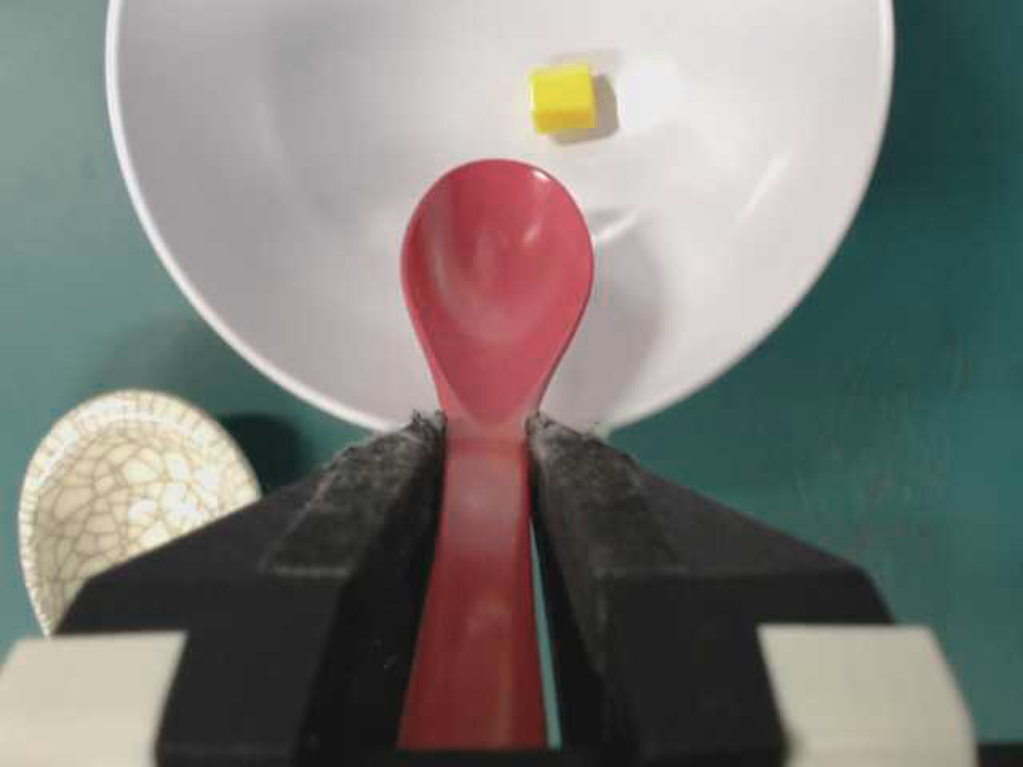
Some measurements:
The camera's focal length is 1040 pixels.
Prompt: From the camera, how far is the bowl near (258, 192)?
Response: approx. 228mm

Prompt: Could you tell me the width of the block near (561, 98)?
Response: approx. 14mm

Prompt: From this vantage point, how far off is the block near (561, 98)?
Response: approx. 237mm

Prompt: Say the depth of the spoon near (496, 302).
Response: approx. 198mm

